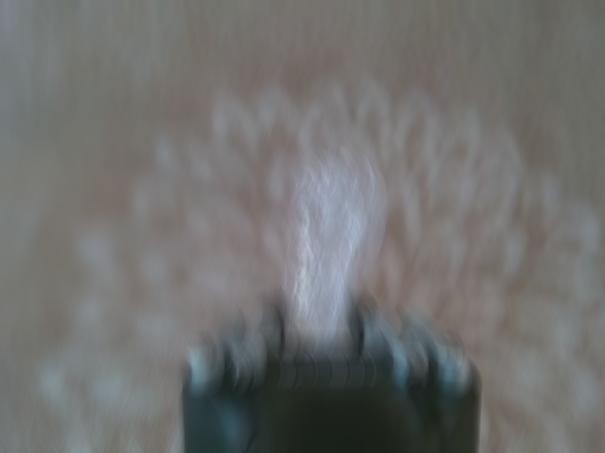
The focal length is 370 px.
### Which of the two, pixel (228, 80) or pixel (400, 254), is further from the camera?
pixel (228, 80)

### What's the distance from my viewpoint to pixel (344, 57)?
35.6 centimetres

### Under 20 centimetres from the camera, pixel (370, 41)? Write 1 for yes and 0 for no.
0

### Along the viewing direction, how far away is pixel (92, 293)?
26.7 centimetres

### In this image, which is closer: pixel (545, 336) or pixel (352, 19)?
pixel (545, 336)

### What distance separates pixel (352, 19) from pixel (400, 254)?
24.6 centimetres

